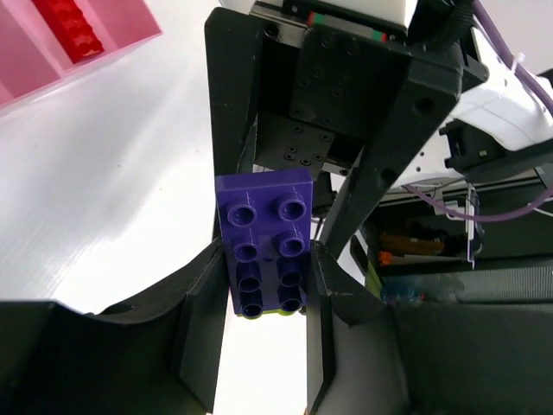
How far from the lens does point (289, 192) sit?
0.110 metres

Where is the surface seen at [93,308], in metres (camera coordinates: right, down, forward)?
(-0.182, 0.097, 0.335)

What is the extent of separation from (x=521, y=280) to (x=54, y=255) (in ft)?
13.156

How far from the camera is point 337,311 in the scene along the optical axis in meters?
0.072

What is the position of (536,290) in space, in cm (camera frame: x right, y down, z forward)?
(251.3, 76.7, 324.8)

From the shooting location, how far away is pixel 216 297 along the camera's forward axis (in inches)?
4.48

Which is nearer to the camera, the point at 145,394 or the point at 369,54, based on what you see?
the point at 145,394

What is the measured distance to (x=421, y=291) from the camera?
164.45 inches

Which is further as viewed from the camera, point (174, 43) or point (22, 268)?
point (174, 43)

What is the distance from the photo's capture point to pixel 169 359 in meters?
0.070

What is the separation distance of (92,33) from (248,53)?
0.323 metres

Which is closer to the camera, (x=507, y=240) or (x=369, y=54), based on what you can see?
(x=369, y=54)

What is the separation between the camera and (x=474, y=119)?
1.022 feet

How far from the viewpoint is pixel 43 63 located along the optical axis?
26.6cm

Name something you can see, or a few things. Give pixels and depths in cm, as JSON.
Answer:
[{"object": "pink bin", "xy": [130, 22], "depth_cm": 37.9}, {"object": "purple-blue lego", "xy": [263, 238], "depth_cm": 11.9}]

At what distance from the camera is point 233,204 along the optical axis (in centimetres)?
10.7

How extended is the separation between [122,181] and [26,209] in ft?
0.347

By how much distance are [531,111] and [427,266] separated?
4132mm
